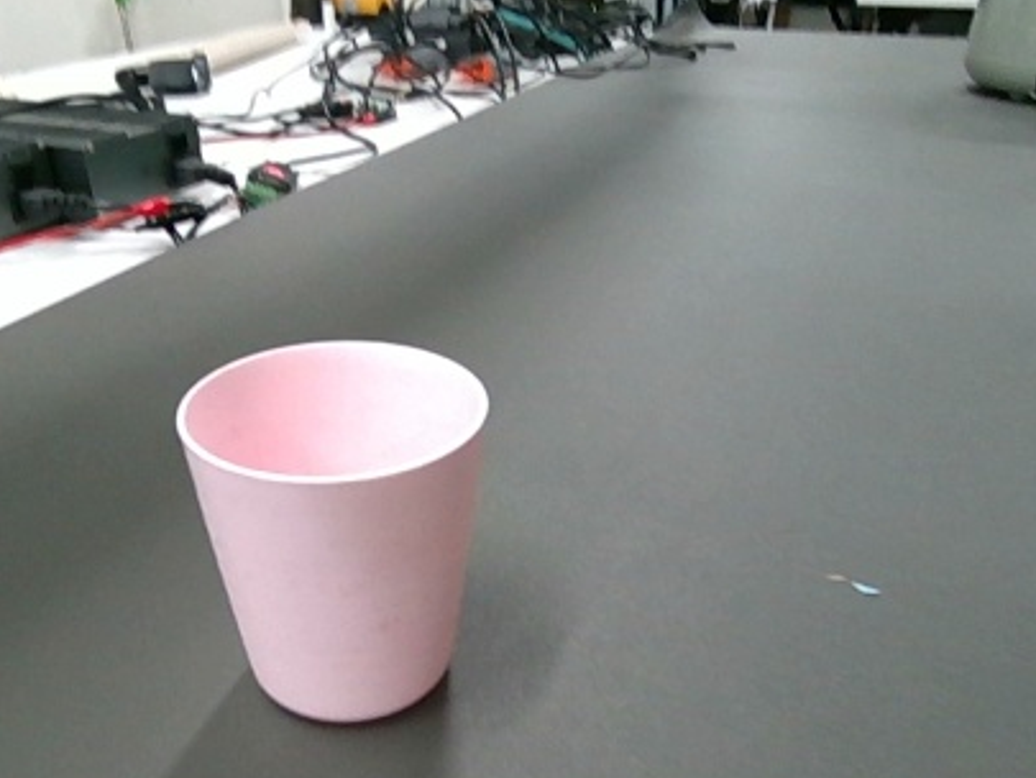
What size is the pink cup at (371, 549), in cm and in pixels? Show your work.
True span ≈ 10.1 cm
Edge pixels: (312, 343), (415, 700)
Span in the image = √((415 − 312)² + (700 − 343)²) = 372 px
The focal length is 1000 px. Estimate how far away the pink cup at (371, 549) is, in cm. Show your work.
Distance from the camera = focal length × true span / span in the image = 1000 × 10.1 / 372 = 27.2 cm
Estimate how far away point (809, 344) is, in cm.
48.5
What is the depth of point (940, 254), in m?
0.61
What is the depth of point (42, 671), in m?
0.28
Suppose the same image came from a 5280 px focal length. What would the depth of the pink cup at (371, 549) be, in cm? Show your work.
Distance from the camera = focal length × true span / span in the image = 5280 × 10.1 / 372 = 143.4 cm
